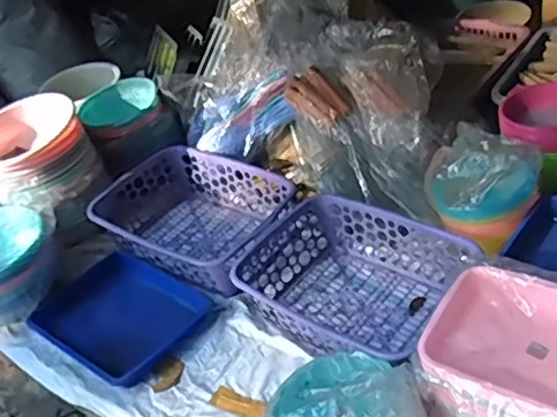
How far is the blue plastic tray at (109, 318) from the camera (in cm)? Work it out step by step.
Endpoints: (27, 321), (212, 303)
Actual size ~ 39.7 cm
Size in pixels = sqrt((212 - 27)**2 + (321 - 303)**2) = 186 px
Focal length ~ 650 px
Distance from the camera = focal length * actual size / size in pixels = 650 * 39.7 / 186 = 138.7 cm
